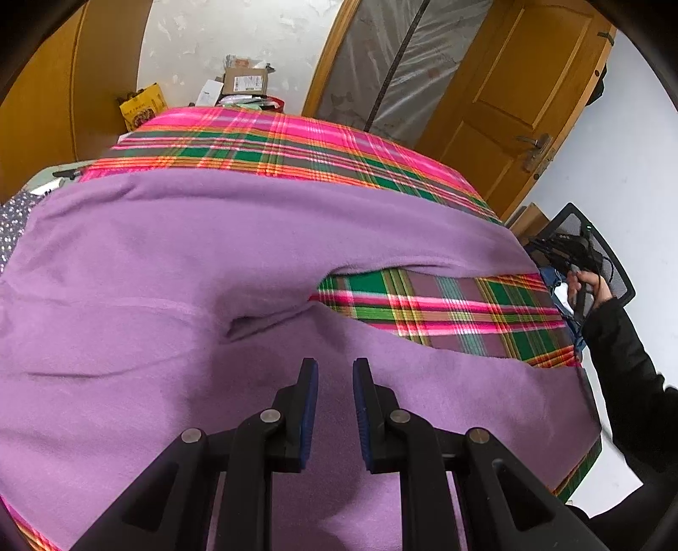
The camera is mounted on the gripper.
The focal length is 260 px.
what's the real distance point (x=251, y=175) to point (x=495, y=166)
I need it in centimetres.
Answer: roughly 106.2 centimetres
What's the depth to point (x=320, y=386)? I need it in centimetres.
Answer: 14.7 centimetres, roughly.
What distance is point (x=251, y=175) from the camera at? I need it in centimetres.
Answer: I'd say 24.3 centimetres.
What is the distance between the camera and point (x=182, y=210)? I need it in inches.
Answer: Roughly 7.7 inches from the viewpoint.
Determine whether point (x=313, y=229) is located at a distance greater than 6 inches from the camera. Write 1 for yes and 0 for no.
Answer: 1
